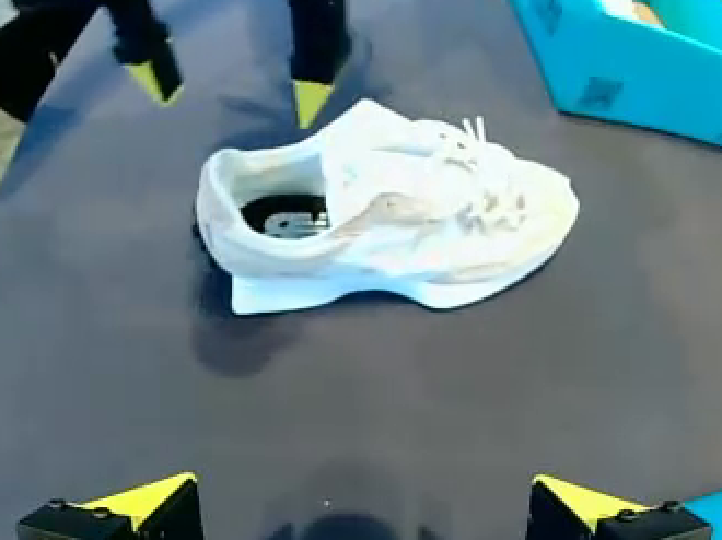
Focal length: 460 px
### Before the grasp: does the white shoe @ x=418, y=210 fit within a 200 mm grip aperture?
yes

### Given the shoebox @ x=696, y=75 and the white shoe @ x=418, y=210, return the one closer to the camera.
white shoe

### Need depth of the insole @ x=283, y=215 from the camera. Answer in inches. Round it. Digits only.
13

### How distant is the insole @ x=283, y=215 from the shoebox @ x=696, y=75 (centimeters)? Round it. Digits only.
46

